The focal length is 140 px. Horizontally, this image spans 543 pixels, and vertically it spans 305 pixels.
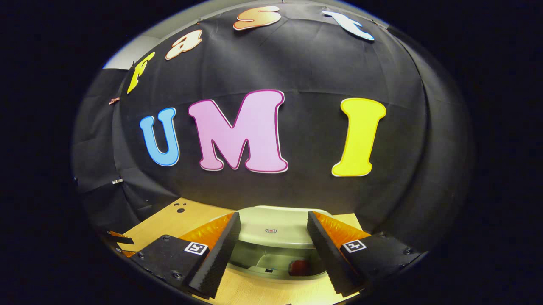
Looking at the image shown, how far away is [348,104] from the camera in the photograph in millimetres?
320

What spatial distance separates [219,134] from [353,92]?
1.512 feet

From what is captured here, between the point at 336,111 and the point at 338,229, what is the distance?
0.356 m

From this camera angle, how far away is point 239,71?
34.7cm

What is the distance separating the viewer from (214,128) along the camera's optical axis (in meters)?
0.433

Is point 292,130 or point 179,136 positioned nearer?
point 292,130

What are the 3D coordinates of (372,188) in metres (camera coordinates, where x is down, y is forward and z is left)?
(0.146, 0.427, -0.409)

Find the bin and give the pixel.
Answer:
(254, 258)

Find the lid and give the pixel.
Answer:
(271, 231)

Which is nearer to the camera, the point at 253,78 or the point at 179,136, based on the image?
the point at 253,78

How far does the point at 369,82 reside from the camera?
0.277 metres

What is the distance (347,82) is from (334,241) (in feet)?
1.409

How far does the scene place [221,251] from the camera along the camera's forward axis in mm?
69

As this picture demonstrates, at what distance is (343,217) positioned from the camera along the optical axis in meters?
0.549

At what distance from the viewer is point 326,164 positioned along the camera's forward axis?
41.8cm

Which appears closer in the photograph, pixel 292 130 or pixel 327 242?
pixel 327 242

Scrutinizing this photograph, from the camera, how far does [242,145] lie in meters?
0.438

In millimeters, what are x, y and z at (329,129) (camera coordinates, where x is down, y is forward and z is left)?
(-91, 369, -169)

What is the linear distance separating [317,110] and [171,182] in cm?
84.7
